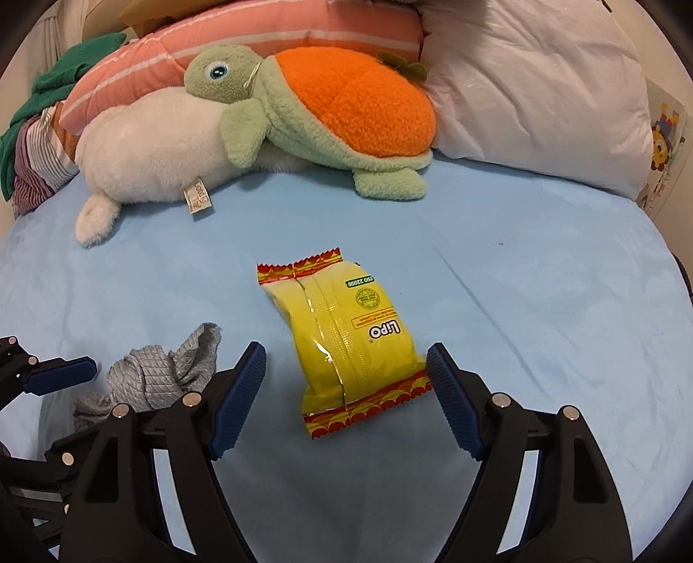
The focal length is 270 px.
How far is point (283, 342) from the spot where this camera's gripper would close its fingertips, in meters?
0.036

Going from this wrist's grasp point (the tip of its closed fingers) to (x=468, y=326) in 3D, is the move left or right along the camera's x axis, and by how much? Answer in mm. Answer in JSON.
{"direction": "right", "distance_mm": 70}

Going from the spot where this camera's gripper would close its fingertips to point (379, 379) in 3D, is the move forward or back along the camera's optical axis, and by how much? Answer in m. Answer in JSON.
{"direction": "back", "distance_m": 0.018}

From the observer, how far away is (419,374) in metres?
0.120

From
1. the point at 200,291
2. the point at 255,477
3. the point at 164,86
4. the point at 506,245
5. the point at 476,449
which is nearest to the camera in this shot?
the point at 476,449

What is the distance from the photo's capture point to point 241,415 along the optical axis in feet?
0.273

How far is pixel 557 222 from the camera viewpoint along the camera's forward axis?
7.78 inches

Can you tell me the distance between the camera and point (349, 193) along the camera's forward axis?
20.7cm

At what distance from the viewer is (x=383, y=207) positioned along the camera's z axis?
198 millimetres

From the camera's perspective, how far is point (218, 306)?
0.483ft

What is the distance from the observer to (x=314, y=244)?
0.174 metres

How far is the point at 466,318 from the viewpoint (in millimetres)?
144

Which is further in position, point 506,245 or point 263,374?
point 506,245

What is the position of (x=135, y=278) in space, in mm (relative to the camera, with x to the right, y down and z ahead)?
(-163, 0, 158)

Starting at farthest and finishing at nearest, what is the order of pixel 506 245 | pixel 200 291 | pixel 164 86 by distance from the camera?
1. pixel 164 86
2. pixel 506 245
3. pixel 200 291

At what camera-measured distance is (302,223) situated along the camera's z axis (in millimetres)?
186

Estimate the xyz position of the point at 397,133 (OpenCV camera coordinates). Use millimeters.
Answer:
(39, -112, 181)

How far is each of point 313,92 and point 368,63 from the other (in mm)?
58

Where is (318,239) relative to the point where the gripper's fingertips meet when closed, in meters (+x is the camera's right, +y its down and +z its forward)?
(-0.020, -0.063, 0.048)

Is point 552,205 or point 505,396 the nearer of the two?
point 505,396

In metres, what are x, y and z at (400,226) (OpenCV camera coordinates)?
(0.039, -0.038, 0.187)

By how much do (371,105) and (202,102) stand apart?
0.494ft

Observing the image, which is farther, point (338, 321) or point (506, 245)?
point (506, 245)

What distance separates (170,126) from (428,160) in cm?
23.2

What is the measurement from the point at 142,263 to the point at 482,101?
0.329 meters

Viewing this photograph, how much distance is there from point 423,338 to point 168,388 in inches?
5.28

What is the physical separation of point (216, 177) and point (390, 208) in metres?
0.152
